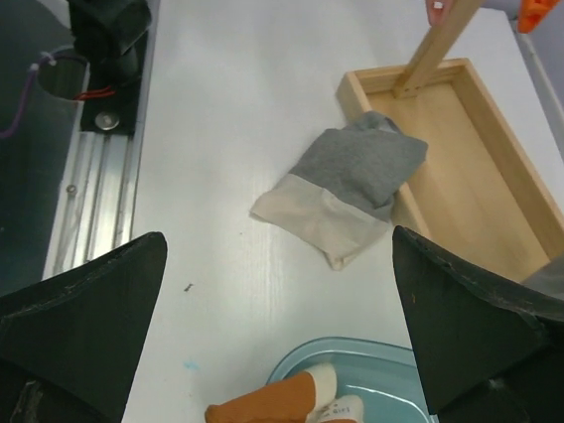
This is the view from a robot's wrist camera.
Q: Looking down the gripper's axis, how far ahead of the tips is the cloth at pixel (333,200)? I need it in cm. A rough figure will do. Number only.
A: 24
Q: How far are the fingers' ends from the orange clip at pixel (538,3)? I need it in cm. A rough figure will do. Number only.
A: 28
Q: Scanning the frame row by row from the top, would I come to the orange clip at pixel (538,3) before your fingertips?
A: yes
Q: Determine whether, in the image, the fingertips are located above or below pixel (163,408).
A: above
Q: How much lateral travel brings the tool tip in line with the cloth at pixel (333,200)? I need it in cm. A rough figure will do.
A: right: 6
